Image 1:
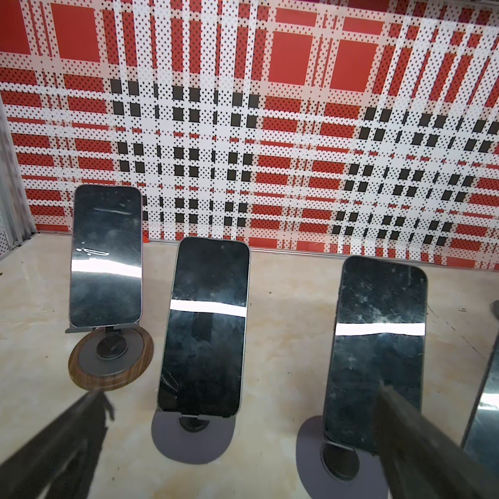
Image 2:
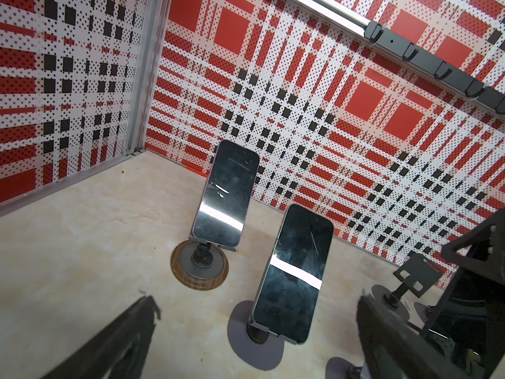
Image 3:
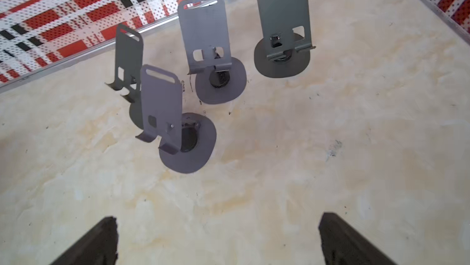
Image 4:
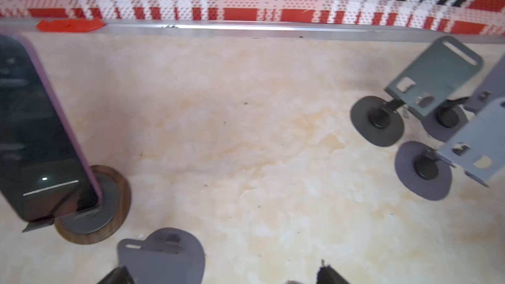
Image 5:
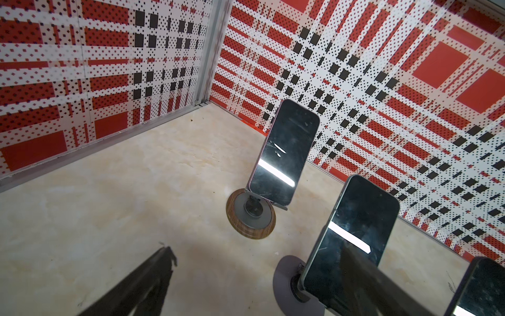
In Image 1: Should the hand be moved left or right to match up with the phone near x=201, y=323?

Left.

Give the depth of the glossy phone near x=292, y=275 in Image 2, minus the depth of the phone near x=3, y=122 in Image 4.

98 millimetres.

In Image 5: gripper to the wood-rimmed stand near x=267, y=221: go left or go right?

Right.

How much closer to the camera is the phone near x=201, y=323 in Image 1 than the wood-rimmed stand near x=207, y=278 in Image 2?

70 millimetres.

